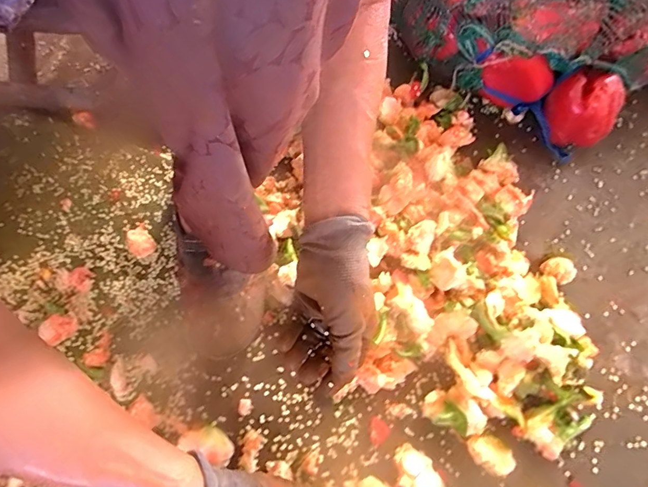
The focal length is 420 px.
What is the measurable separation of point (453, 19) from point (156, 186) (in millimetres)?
405

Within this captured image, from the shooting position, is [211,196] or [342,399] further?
[342,399]

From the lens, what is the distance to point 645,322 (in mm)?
512

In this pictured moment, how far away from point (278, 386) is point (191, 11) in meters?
0.406

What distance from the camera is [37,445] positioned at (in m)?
0.239

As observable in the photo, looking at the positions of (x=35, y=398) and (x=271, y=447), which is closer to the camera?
(x=35, y=398)

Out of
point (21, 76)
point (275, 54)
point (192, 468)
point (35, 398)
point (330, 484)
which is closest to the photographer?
point (275, 54)

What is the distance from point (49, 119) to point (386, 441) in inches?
22.66

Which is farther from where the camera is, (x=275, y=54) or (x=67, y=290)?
(x=67, y=290)

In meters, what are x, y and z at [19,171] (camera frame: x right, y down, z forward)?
(-0.388, -0.092, 0.508)

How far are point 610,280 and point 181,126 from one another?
54.1 centimetres

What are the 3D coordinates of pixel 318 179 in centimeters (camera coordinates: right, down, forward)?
(-0.5, -5.4, 34.8)

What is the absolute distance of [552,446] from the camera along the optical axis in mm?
449

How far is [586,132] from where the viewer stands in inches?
20.40

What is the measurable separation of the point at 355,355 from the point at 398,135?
11.16 inches

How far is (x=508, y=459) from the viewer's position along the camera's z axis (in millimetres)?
425

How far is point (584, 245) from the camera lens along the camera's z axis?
0.538 metres

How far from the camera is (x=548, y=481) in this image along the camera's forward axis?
1.478 feet

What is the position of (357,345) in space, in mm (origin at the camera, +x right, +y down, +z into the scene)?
(27, 85, 355)

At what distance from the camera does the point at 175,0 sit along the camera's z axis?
12.8cm

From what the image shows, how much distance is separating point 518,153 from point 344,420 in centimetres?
41.4

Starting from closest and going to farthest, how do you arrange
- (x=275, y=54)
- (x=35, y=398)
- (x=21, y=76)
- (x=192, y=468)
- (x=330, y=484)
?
(x=275, y=54) → (x=35, y=398) → (x=192, y=468) → (x=330, y=484) → (x=21, y=76)

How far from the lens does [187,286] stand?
0.442 m
